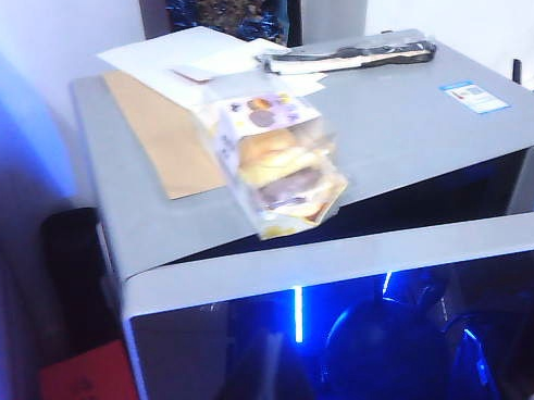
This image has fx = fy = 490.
The distance from the fingertips to the brown paper sheet at 166,128 is 0.36 meters.
